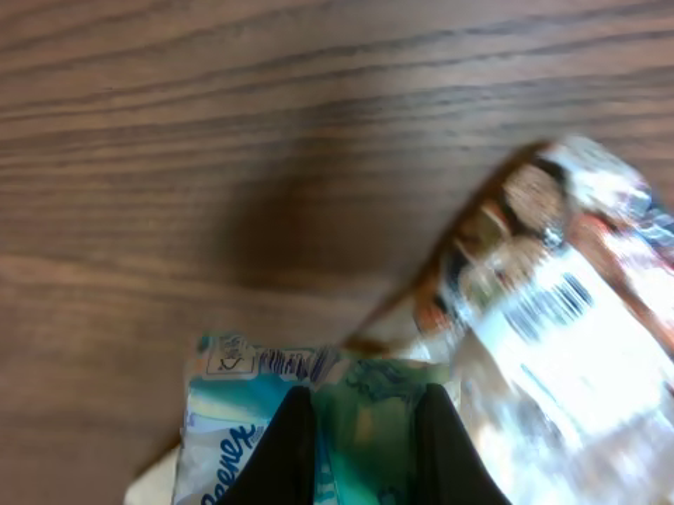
Work out how far the barcode label @ <548, 302> is from the camera's viewpoint.
1) 210 mm
2) 135 mm
2
How far away does the point at <428, 403> sit from the point where this was shot?
1) 75 mm
2) 189 mm
3) 119 mm
1
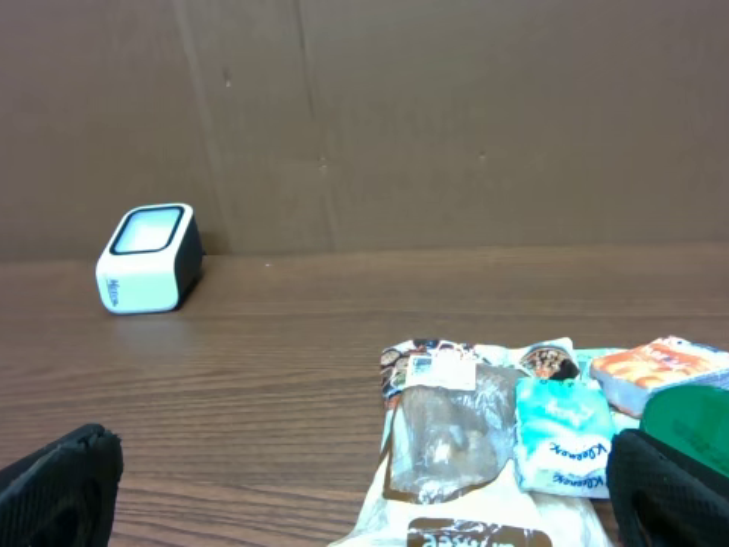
Work out how far the bag @ <462, 455> is from the camera's viewpoint.
1) 1317 mm
2) 612 mm
3) 285 mm
3
How far away does the point at <711, 186> sit from the point where this was shot?
1) 541 mm
2) 259 mm
3) 124 mm
1
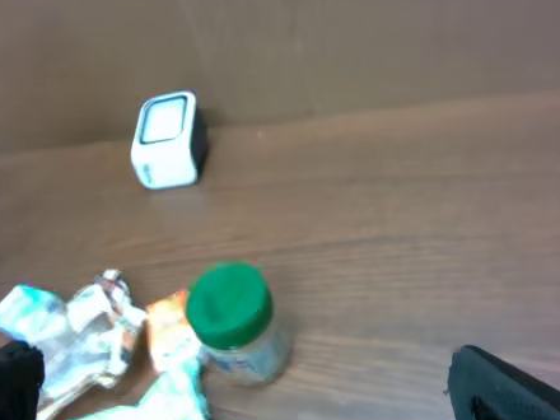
Work out how far the jar @ <231, 320> is from the camera's viewpoint.
1) 290 mm
2) 150 mm
1
How far away does the point at <346, 110> sit from the point where this was shot?
1) 625 mm
2) 256 mm
3) 400 mm
1
